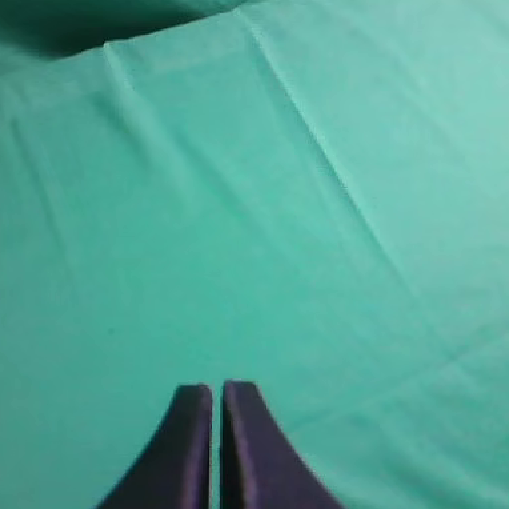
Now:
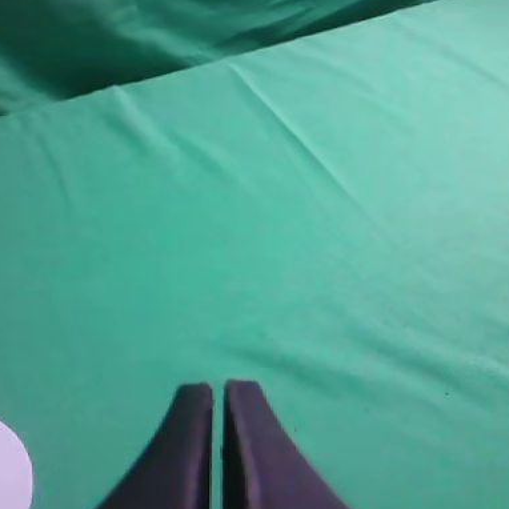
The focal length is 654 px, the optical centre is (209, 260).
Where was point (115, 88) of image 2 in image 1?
[106, 50]
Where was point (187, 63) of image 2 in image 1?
[194, 10]
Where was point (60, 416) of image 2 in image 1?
out of view
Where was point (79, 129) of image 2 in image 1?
[63, 116]
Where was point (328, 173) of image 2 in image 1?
[360, 214]
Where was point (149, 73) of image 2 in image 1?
[145, 20]
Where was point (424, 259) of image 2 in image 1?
[463, 353]
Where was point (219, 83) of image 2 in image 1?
[232, 52]
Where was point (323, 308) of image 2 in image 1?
[352, 417]
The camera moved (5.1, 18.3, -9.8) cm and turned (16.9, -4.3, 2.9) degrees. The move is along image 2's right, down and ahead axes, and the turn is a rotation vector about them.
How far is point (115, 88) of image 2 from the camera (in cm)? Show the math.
Match in image 1: (106, 50)
Lens distortion: small
Without the rotation = (106, 50) rotated by (-16.9, 4.3, -2.9) degrees = (155, 255)
Parallax in y = 255 - 88 = 167 px
Pixels from centre = 255 - 260 = -5 px
Depth = (focal length * move down - pixels from centre * move ahead) / parallax = (654 * 18.3 - (-5) * (-9.8)) / 167 = (11968.2 - 49) / 167 = 11919.2 / 167 = 71.4 cm
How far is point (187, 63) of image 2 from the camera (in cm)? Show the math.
Match in image 1: (194, 10)
Lens distortion: small
Without the rotation = (194, 10) rotated by (-16.9, 4.3, -2.9) degrees = (236, 214)
Parallax in y = 214 - 63 = 151 px
Pixels from centre = 214 - 260 = -46 px
Depth = (focal length * move down - pixels from centre * move ahead) / parallax = (654 * 18.3 - (-46) * (-9.8)) / 151 = (11968.2 - 450.8) / 151 = 11517.4 / 151 = 76.3 cm
